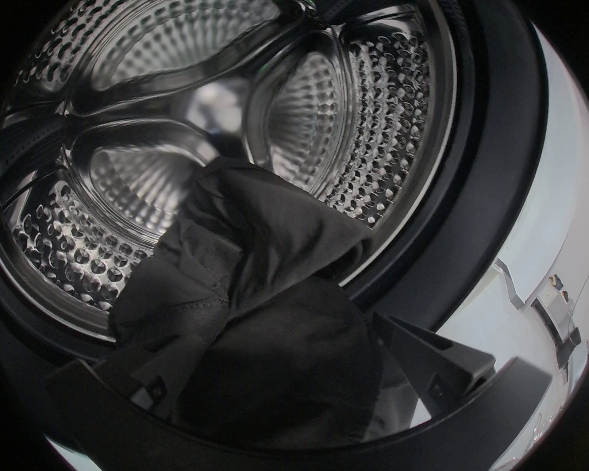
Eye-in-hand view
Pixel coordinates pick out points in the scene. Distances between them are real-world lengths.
From the spot at pixel 360,135 to the spot at pixel 360,116 it is 3.7 cm.
The direct distance between the spot at pixel 153,173 and the spot at pixel 362,127 works out to 36.3 cm.
Of the spot at pixel 362,127 and the spot at pixel 153,173, the one sitting further away is the spot at pixel 362,127.
Taking depth into account, the spot at pixel 176,152 and the spot at pixel 156,162 are 3.4 cm apart.
Between the spot at pixel 156,162 and the spot at pixel 360,135, the nearer to the camera turns out to be the spot at pixel 156,162.
The z-distance from the camera to the spot at pixel 159,164 is 17.6 cm.
